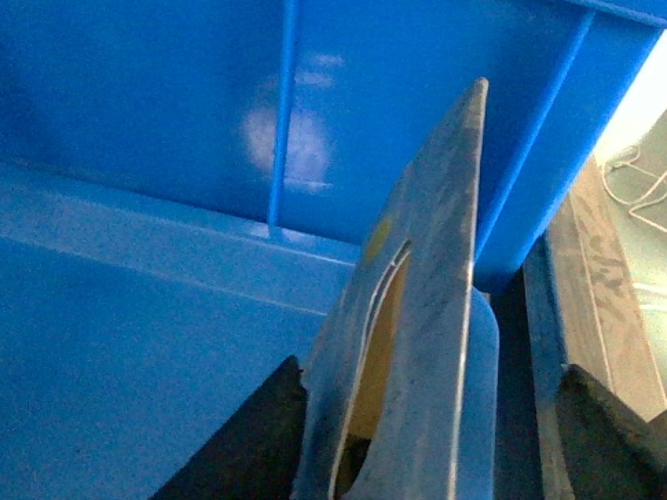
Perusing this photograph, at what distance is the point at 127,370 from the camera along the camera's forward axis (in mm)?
246

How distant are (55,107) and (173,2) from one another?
86 millimetres

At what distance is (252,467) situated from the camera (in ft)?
0.242

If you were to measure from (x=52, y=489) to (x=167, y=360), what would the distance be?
6.2 centimetres

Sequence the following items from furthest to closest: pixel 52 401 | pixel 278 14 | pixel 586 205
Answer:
1. pixel 586 205
2. pixel 52 401
3. pixel 278 14

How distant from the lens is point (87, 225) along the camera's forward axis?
27.7 cm

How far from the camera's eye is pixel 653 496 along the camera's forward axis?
0.222 ft

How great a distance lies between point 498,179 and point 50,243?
217mm

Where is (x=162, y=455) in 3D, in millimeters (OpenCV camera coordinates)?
(-67, 81, 223)

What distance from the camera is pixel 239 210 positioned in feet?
0.898

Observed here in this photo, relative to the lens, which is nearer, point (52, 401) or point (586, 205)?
point (52, 401)

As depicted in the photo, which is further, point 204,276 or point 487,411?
point 204,276

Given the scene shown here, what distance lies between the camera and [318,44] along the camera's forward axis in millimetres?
197

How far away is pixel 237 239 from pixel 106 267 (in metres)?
0.067

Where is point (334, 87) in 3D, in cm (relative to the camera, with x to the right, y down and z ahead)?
(0.1, -6.2, 21.0)

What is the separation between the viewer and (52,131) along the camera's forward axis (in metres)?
0.259

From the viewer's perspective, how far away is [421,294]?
91 millimetres

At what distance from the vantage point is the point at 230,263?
0.273 metres

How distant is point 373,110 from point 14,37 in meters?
0.143

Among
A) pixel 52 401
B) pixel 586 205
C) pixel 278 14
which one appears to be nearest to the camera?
pixel 278 14

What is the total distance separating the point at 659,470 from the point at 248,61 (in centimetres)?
18.7

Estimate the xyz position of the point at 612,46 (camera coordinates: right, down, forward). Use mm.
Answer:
(95, -70, 179)
